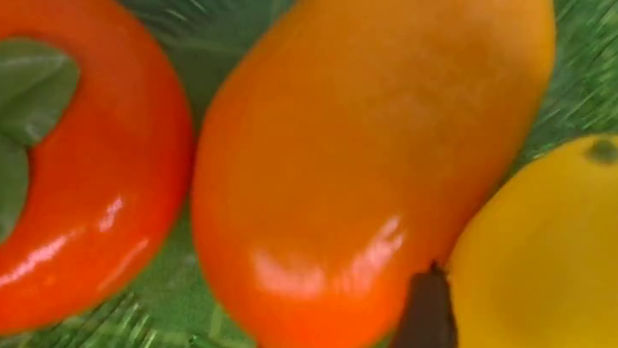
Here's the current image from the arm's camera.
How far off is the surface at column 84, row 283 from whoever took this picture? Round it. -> Somewhere near 0.16 m.
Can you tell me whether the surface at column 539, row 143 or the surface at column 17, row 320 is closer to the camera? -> Closer: the surface at column 17, row 320
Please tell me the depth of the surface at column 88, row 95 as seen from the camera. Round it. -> About 0.16 m from the camera.
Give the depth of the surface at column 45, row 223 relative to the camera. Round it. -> 0.15 m, roughly.
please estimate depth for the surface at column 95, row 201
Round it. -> 0.16 m from the camera.
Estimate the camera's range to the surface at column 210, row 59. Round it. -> That's 0.21 m.
